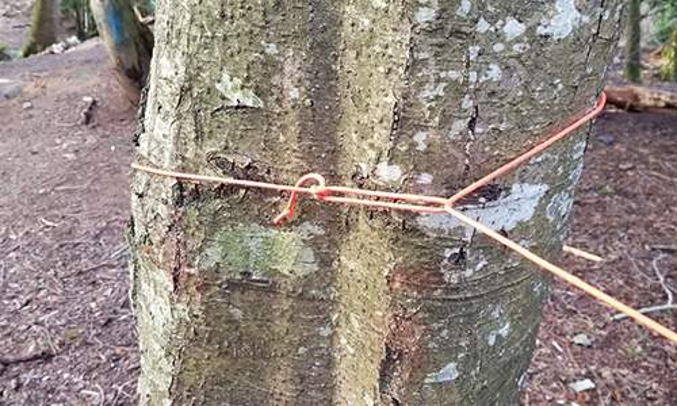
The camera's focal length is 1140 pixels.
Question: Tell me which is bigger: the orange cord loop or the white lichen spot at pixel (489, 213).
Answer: white lichen spot

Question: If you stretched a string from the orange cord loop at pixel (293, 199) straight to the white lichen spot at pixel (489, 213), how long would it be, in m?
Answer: 0.16

